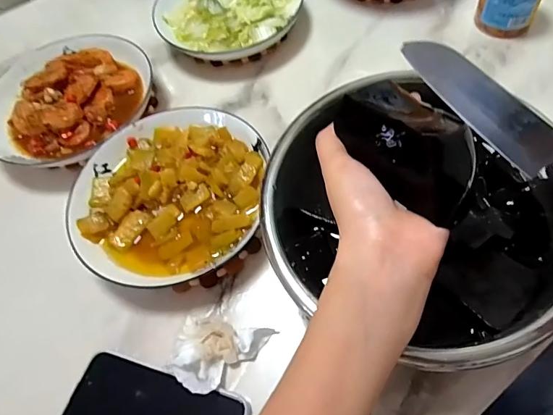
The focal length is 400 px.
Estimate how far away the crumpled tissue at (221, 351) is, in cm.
33.8
